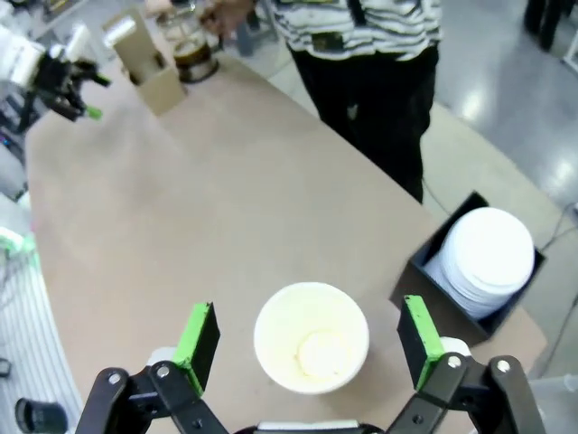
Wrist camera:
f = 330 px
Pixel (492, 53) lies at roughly 191.1 centimeters from the camera.
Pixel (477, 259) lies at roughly 26.9 centimeters from the camera.
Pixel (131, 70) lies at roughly 61.5 centimeters from the camera.
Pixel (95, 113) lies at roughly 54.0 centimeters from the camera.
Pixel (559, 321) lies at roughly 110.2 centimeters from the camera.
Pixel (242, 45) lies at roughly 222.3 centimeters from the camera.
